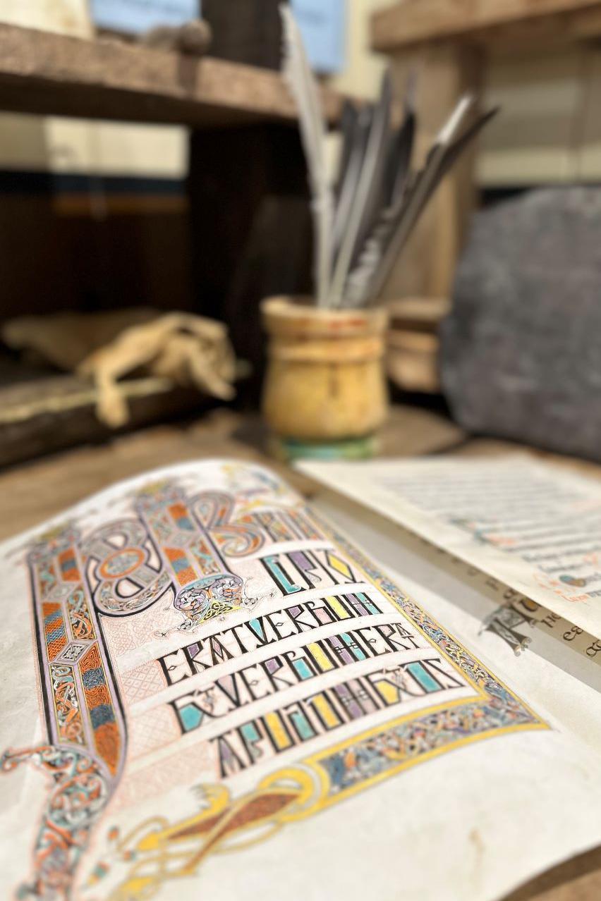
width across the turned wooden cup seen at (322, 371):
8.9 centimetres
